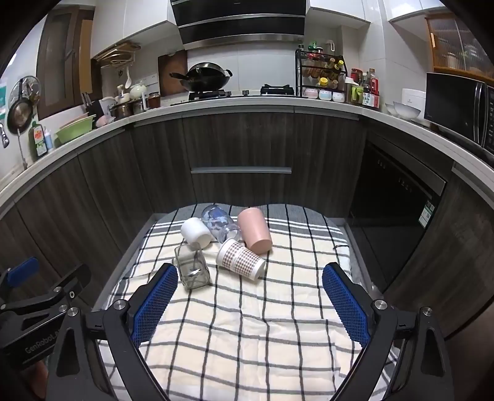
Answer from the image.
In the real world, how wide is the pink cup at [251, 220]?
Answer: Approximately 2.6 inches.
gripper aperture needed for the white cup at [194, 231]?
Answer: Approximately 3.4 inches.
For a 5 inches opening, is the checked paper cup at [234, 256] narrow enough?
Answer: Yes.
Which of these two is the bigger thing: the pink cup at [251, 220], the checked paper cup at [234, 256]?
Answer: The pink cup.
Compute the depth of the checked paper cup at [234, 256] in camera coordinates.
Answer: Approximately 15.7 inches.
